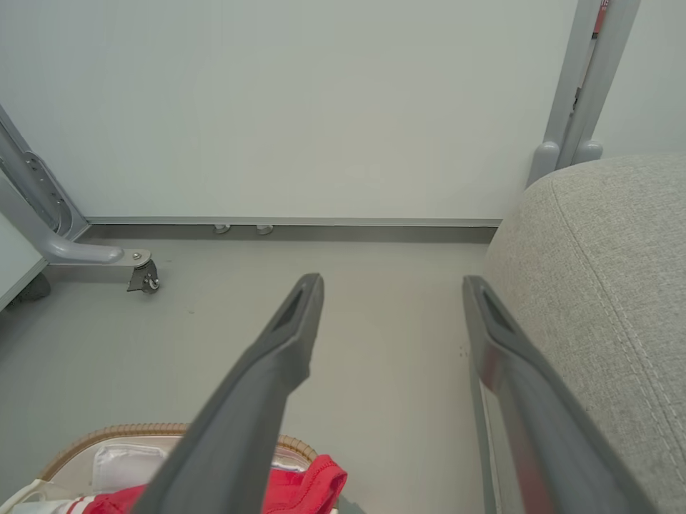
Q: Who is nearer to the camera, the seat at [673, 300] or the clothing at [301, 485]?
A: That would be the seat.
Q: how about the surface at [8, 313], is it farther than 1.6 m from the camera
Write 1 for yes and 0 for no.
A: 0
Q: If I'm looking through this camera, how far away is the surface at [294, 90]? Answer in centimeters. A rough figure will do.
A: Roughly 56 cm from the viewpoint.
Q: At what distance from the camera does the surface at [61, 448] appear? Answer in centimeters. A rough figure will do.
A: 55 cm or so.
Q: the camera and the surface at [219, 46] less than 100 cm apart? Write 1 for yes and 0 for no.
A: 1
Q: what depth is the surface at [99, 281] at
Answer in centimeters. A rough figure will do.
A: 83 cm or so.
